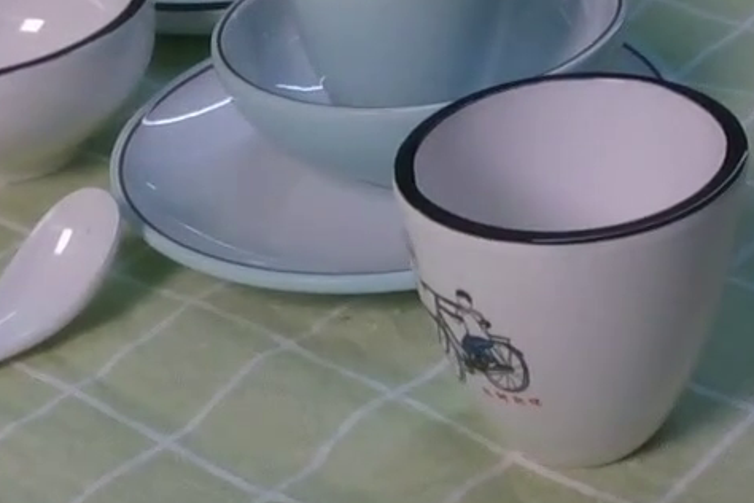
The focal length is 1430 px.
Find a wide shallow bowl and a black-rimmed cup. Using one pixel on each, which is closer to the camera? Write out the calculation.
Wide shallow bowl: pixel (11, 18), depth ≈ 52.3 cm
Black-rimmed cup: pixel (570, 177), depth ≈ 35.0 cm
Comparison: 35.0 < 52.3
Closer: black-rimmed cup
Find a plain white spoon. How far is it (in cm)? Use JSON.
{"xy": [53, 276], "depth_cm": 41.8}
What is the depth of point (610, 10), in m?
0.439
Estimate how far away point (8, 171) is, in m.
0.487
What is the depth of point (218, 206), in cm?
45.1
